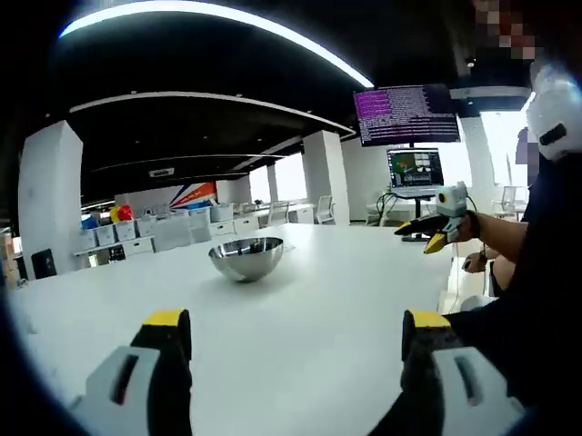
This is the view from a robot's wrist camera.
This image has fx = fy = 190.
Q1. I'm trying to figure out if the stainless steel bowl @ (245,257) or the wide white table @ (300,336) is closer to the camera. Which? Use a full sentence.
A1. Between the stainless steel bowl @ (245,257) and the wide white table @ (300,336), the lens is nearest to the wide white table.

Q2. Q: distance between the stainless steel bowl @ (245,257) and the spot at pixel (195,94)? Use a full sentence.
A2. The real-world distance between the stainless steel bowl @ (245,257) and the spot at pixel (195,94) is approximately 292.3 cm.

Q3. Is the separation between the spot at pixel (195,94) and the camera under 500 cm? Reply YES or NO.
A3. YES

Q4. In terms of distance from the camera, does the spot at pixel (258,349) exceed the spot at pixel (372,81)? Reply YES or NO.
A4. NO

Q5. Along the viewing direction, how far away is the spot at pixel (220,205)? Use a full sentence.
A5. The distance between the lens and the spot at pixel (220,205) is 254.2 cm.

